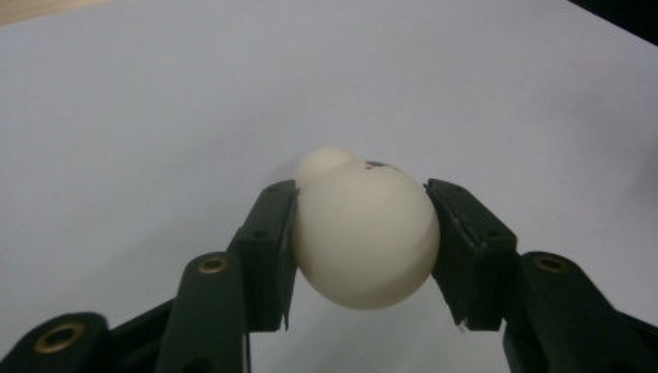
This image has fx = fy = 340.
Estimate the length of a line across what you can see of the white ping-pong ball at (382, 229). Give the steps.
Actual size ≈ 3.4 cm
Opposite edges: (294, 225), (440, 233)
Apparent size = √((440 − 294)² + (233 − 225)²) = 146 px
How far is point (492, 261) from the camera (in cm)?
6.3
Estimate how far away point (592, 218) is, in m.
0.222
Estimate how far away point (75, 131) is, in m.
0.206
